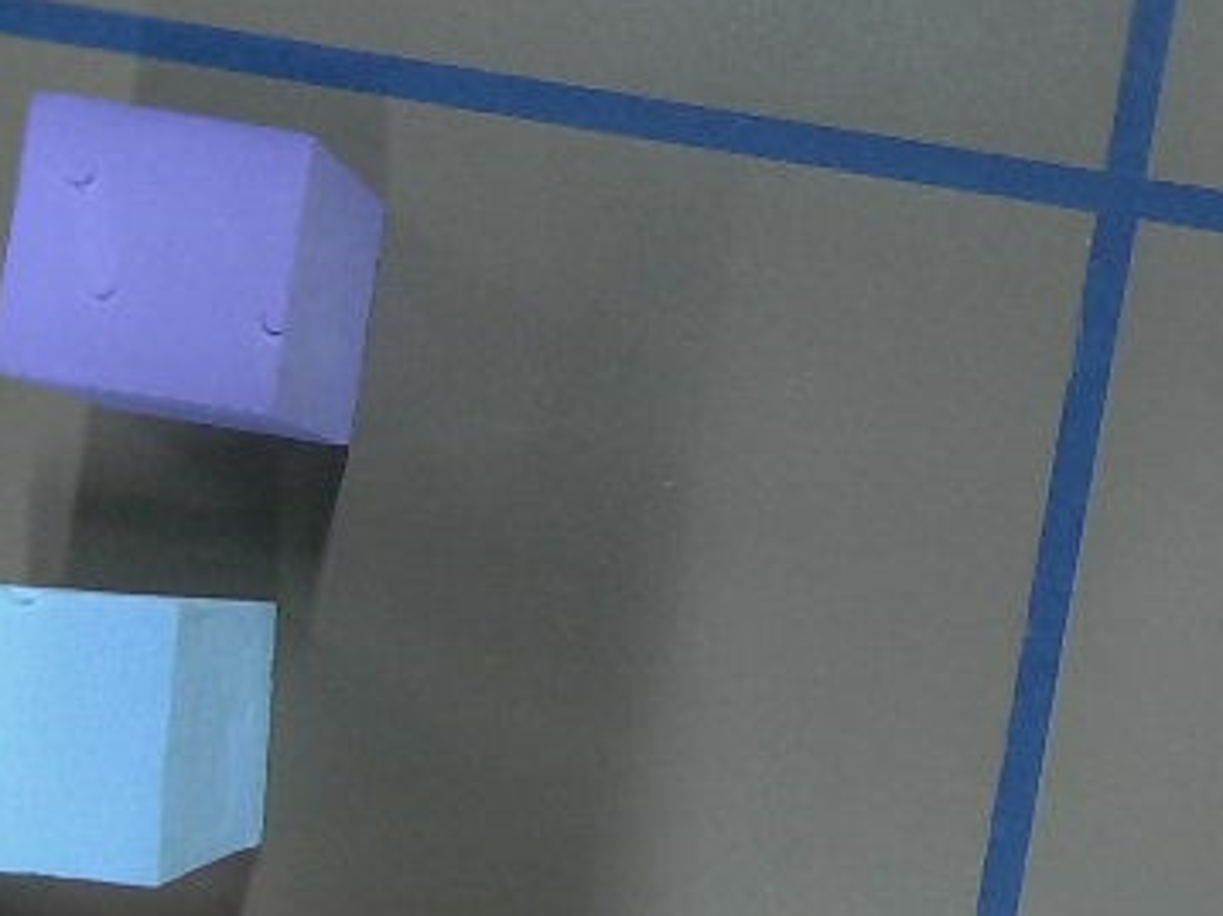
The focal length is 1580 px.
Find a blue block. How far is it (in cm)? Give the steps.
Location: (76, 726)
Edges: (71, 880), (90, 594)
Size in the image = sqrt((90 - 71)^2 + (880 - 594)^2) = 287 px
Real size ≈ 5.7 cm
Depth = focal length * real size / size in the image = 1580 * 5.7 / 287 = 31.4 cm
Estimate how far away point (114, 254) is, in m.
0.330
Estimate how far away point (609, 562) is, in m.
0.393
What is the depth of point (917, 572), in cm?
39.2
